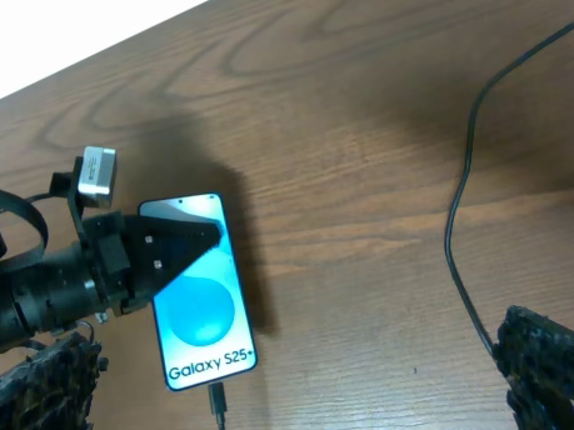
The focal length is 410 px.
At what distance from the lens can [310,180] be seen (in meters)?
0.399

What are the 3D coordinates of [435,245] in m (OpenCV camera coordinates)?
(0.127, 0.026, 0.348)

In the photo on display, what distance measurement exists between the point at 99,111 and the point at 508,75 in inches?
18.38

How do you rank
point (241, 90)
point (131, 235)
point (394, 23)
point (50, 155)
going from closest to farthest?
point (131, 235), point (394, 23), point (241, 90), point (50, 155)

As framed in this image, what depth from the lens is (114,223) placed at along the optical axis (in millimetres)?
293

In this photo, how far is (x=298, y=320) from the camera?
373 mm

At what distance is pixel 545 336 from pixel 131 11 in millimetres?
552

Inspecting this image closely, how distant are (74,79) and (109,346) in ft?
1.188

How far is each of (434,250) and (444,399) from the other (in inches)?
4.63

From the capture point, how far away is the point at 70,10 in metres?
0.474

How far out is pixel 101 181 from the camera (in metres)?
0.314

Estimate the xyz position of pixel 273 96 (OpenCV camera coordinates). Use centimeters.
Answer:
(-1.5, -12.7, 43.5)

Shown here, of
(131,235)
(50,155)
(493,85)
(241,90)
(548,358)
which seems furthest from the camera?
(50,155)

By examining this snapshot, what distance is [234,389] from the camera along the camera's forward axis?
0.378 metres

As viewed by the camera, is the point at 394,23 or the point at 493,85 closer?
the point at 493,85

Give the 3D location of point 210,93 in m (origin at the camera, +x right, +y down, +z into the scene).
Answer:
(-0.088, -0.140, 0.464)

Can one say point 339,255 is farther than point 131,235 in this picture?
Yes

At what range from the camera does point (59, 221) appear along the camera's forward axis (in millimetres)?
499

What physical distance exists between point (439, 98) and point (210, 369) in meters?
0.311

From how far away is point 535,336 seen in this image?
0.266ft

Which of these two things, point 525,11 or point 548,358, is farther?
point 525,11

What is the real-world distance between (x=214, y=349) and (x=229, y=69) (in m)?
0.308

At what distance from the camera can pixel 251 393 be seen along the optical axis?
0.372 metres
